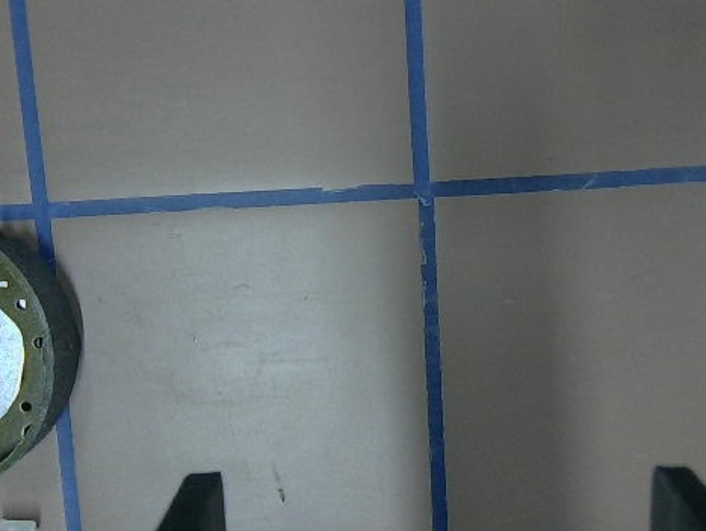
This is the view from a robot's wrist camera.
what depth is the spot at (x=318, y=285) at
44.6 cm
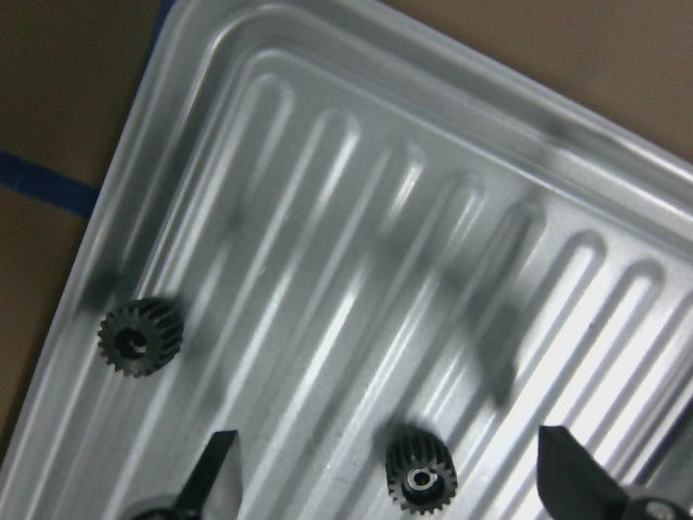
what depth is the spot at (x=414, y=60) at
13.5 cm
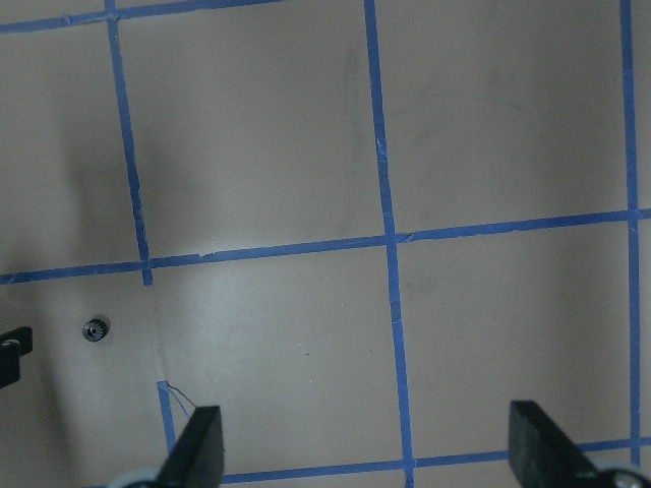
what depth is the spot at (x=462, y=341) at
48.0 cm
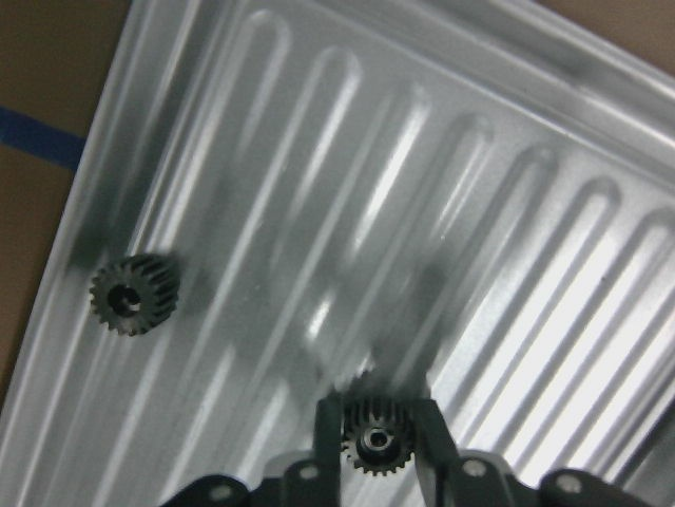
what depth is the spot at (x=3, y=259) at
14.7 cm
